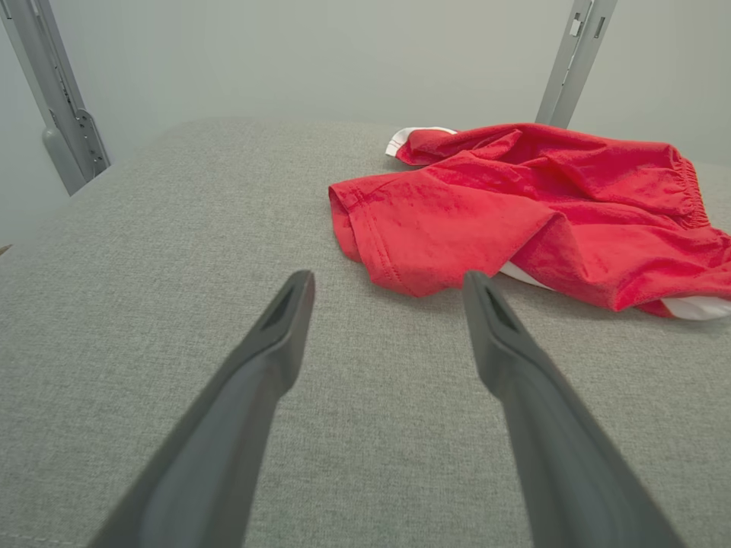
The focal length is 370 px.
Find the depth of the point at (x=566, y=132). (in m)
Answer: Approximately 0.29 m.
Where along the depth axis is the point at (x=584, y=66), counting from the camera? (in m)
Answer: 0.67 m, roughly.
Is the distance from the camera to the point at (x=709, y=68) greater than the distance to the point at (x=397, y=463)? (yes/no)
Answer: Yes.
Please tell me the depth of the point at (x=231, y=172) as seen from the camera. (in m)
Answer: The camera is 0.35 m from the point at (x=231, y=172).
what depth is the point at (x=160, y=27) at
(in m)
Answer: About 0.67 m.
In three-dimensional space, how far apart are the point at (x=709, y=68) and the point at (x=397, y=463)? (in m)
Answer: Estimated: 0.93 m.
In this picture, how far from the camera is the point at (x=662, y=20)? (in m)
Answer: 0.61 m or so.
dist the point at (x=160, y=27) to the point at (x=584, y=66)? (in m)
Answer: 0.80 m or so.
